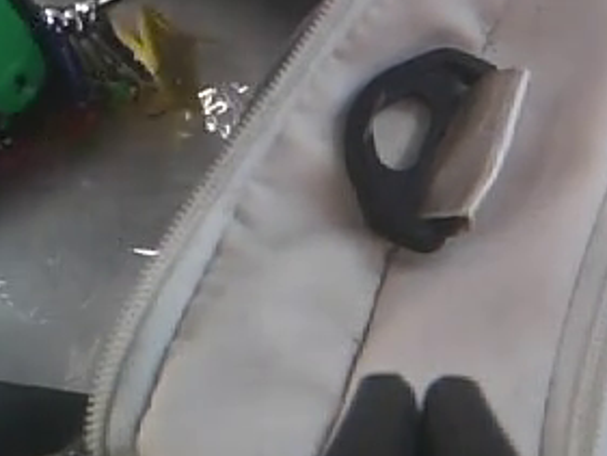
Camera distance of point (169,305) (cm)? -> Around 19.0 cm.
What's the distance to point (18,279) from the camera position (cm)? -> Its depth is about 37.4 cm.
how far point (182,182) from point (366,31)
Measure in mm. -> I get 166 mm.
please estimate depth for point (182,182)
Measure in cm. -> About 38.1 cm.
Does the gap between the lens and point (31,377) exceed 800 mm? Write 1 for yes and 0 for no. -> 0
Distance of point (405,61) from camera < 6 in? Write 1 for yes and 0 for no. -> 0
